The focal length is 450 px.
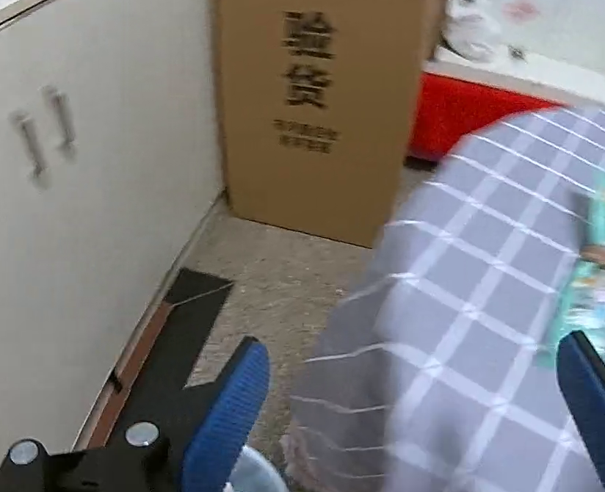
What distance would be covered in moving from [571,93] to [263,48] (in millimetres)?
887

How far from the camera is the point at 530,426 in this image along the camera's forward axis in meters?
0.160

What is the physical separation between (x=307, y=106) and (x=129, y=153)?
40.3 centimetres

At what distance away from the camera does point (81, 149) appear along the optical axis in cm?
65.5

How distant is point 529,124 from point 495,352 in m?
0.230

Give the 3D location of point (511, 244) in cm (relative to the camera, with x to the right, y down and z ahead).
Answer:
(11.6, 0.0, 23.5)

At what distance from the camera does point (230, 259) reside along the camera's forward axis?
1.175m

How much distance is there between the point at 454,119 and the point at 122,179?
3.079ft

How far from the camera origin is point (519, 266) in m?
0.223

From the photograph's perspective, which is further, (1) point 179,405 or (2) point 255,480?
(2) point 255,480

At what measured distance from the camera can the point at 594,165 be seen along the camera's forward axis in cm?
29.3

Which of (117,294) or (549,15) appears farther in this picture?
(549,15)

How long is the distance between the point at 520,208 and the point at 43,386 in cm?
75.8

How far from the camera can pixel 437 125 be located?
1281mm

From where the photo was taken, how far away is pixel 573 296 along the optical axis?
0.200 metres

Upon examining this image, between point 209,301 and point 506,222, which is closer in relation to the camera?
point 506,222

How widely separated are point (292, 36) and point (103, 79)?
40.2cm

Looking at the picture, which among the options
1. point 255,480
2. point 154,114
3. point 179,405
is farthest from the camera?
point 154,114

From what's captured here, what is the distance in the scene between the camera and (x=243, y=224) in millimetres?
1262

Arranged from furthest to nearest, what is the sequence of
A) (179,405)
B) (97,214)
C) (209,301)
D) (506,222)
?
1. (209,301)
2. (97,214)
3. (506,222)
4. (179,405)

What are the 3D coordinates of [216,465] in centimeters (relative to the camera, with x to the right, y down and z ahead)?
(-1.9, 4.4, 8.3)

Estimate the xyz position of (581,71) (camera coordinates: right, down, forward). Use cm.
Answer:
(91.6, -59.6, 123.3)

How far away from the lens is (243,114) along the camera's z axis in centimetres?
103.4
